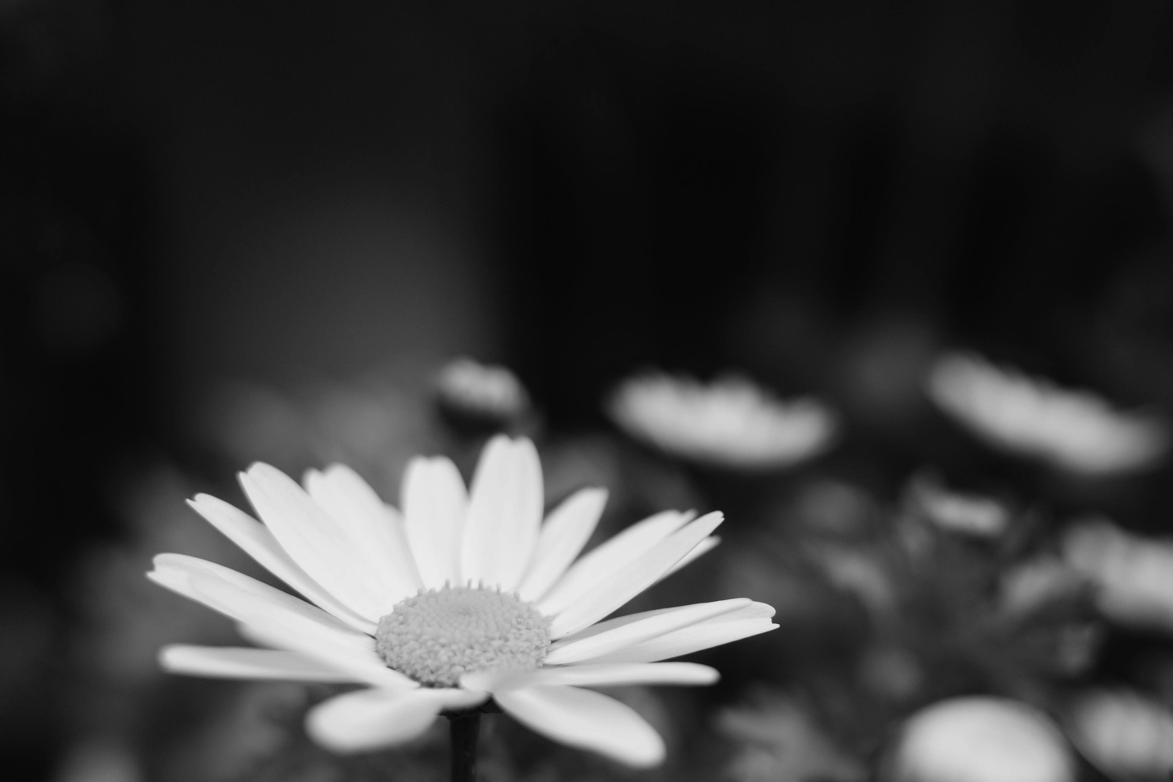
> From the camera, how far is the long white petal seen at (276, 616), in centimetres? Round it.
10 centimetres
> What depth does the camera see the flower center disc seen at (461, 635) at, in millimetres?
108 millimetres
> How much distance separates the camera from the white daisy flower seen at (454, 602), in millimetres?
112 millimetres
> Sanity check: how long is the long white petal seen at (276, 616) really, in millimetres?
19 millimetres
